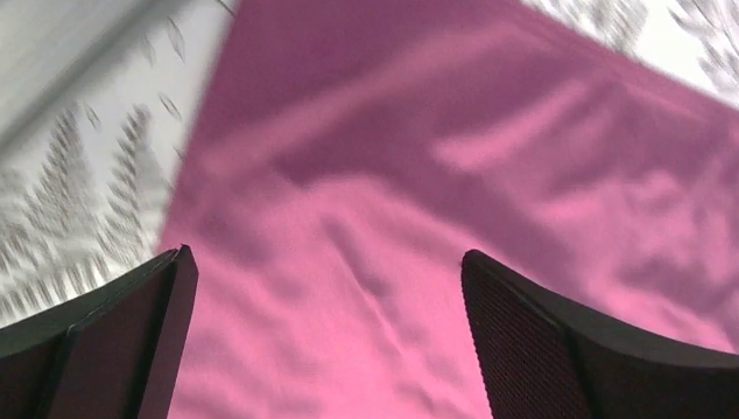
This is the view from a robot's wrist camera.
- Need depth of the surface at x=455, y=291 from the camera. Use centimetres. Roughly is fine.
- 22 cm
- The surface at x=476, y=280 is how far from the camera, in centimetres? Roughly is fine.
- 14 cm
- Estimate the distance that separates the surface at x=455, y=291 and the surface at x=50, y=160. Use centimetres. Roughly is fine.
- 16 cm
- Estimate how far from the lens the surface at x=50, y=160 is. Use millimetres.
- 144 mm
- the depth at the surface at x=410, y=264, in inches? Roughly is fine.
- 8 in
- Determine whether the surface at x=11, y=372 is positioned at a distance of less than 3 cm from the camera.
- no
